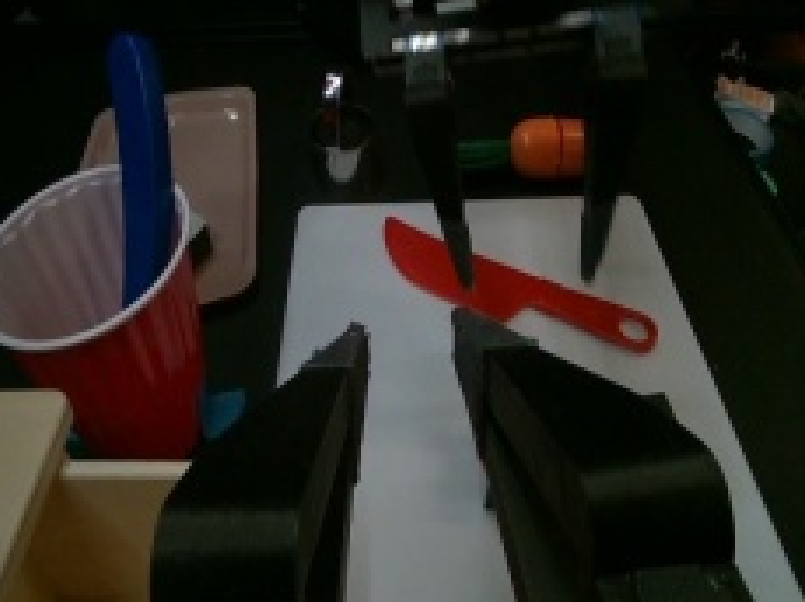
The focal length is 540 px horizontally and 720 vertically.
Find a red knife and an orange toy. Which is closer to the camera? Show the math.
Red knife: pixel (512, 292), depth ≈ 34.7 cm
Orange toy: pixel (554, 145), depth ≈ 39.4 cm
Compare the depths: 34.7 < 39.4
Closer: red knife
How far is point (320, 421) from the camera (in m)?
0.093
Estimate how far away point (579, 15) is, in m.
0.215
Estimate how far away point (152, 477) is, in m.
0.193
